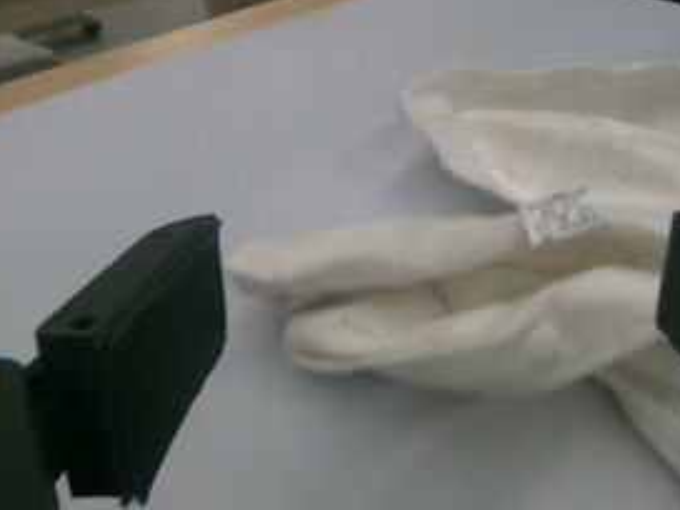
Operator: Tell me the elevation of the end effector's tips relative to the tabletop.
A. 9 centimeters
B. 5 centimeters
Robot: A. 9 centimeters
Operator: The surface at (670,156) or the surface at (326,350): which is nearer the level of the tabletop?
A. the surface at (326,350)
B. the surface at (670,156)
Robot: A. the surface at (326,350)
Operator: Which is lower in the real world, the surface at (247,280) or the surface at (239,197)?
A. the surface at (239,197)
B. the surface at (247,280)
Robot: A. the surface at (239,197)
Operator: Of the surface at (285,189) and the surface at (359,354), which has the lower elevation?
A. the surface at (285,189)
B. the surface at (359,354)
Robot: A. the surface at (285,189)
